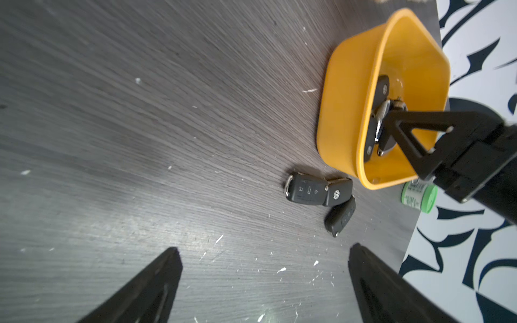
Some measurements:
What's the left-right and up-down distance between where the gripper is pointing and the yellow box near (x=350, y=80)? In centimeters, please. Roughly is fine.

Right 9 cm; up 7 cm.

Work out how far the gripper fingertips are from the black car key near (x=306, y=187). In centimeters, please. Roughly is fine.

13 cm.

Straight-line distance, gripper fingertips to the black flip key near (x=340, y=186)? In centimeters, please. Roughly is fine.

18 cm.

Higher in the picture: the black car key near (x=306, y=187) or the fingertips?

The black car key near (x=306, y=187).

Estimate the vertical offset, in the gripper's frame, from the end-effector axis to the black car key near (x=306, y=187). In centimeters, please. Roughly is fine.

Down 4 cm.

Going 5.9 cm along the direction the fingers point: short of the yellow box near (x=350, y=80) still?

Yes.

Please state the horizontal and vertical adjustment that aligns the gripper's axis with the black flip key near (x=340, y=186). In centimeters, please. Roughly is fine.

Right 11 cm; down 6 cm.

